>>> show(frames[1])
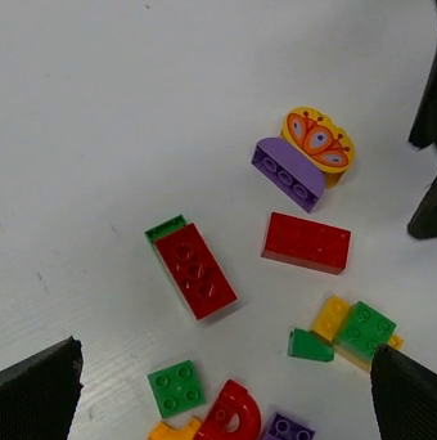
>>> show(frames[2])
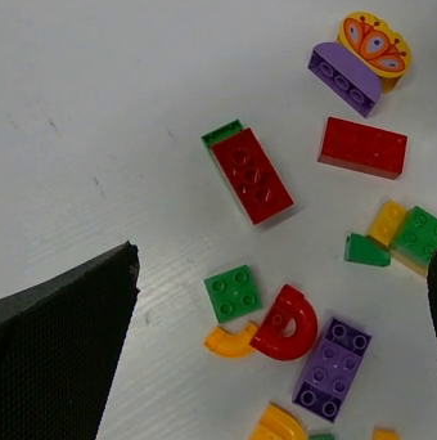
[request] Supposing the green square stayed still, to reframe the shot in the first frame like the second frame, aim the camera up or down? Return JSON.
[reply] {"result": "down"}
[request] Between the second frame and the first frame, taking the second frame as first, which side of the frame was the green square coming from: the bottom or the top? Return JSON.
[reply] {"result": "the top"}
